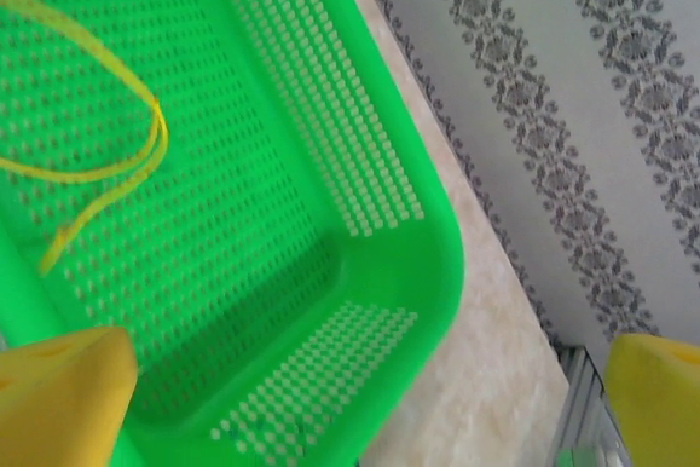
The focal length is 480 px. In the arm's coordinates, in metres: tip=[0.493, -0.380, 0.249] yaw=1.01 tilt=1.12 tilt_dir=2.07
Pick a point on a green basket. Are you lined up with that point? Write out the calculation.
Green basket: pixel (279, 272)
Spot straight below the gripper: (54, 381)
Gap right in the picture ≈ 0.126 m
Gap up in the picture ≈ 0.079 m
Picture right, in the arm's axes = (cos(yaw), sin(yaw)) = (cos(1.01), sin(1.01)) = (0.532, 0.847)
Picture up, in the arm's axes = (-sin(yaw), cos(yaw)) = (-0.847, 0.532)
Move = gap right · picture right + gap up · picture up = 0.126 · (0.532, 0.847) + 0.079 · (-0.847, 0.532) = (0.000, 0.149) m
Target = tip + move = (0.493, -0.380) + (0.000, 0.149) = (0.493, -0.231) m
Distance to move = √(0.000² + 0.149²) = 0.149 m
Lined up (within 0.02 m)? 0.149 ≥ 0.02, so no
